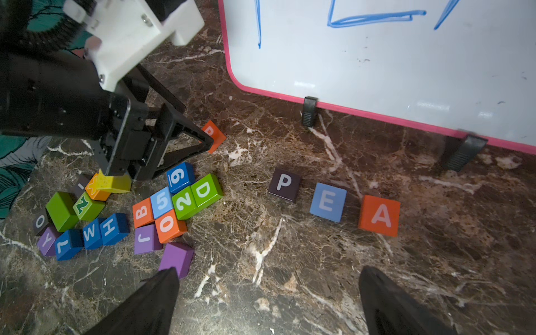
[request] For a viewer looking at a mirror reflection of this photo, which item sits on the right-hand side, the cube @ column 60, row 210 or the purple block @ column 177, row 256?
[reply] the cube
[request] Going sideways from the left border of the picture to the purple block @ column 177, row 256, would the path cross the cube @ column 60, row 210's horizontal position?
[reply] yes
